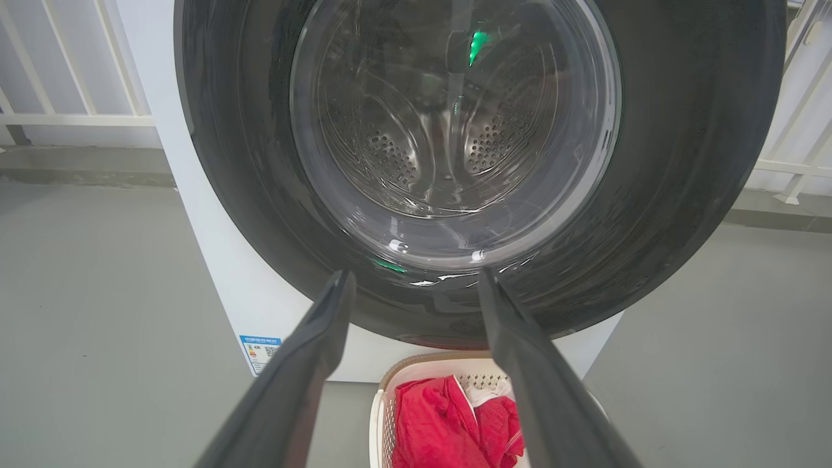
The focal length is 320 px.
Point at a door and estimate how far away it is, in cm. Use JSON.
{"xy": [415, 272], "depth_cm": 40.5}
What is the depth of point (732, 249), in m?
1.067
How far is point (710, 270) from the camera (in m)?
0.968
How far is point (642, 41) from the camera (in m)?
0.259
